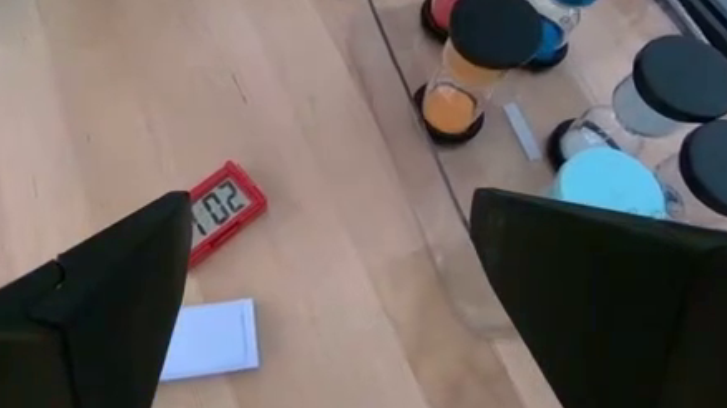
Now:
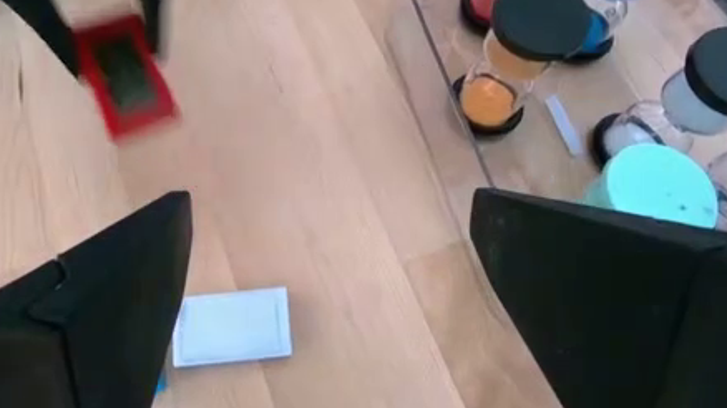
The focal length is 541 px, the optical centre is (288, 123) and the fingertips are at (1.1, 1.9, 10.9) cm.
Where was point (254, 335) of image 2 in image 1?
[221, 347]
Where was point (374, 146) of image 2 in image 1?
[338, 155]
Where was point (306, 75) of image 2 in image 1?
[269, 85]
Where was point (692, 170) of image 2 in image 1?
[641, 172]
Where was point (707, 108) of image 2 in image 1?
[655, 112]
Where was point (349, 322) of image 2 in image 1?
[315, 332]
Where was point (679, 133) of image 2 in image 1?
[630, 136]
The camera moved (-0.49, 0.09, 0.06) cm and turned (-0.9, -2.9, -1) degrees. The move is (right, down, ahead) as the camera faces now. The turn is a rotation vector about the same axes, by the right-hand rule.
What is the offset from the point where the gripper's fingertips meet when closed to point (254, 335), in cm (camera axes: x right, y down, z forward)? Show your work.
Same point in image 1: (221, 347)
Lens distortion: small
With the camera's turn undone = (221, 347) rotated by (0.9, 2.9, 1) degrees = (245, 335)
Disparity in x = 245 - 254 = -9 px, too small to triangulate
Depth by eye ≈ 28.0 cm
Right of the camera = (x - centre x) × depth / focal length = (254 - 288) × 28.0 / 541 = -1.8 cm
Down from the camera = (y - centre y) × depth / focal length = (335 - 123) × 28.0 / 541 = 11.0 cm
From the fingertips = (right, down, depth) - fingertips = (-1.8, 11.0, 28.0) - (1.1, 1.9, 10.9) = (-2.9, 9.1, 17.1) cm
Is that point where the fingertips would close? no
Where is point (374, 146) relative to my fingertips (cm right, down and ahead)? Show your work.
Same point in image 1: (338, 155)
Lens distortion: small
With the camera's turn undone = (338, 155) rotated by (0.9, 2.9, 1) degrees = (365, 148)
Disparity in x = 365 - 374 = -9 px, too small to triangulate
Depth by eye ≈ 34.1 cm
Right of the camera = (x - centre x) × depth / focal length = (374 - 288) × 34.1 / 541 = 5.4 cm
Down from the camera = (y - centre y) × depth / focal length = (146 - 123) × 34.1 / 541 = 1.4 cm
From the fingertips = (right, down, depth) - fingertips = (5.4, 1.4, 34.1) - (1.1, 1.9, 10.9) = (4.3, -0.5, 23.2) cm
Is that point where the fingertips would close? no
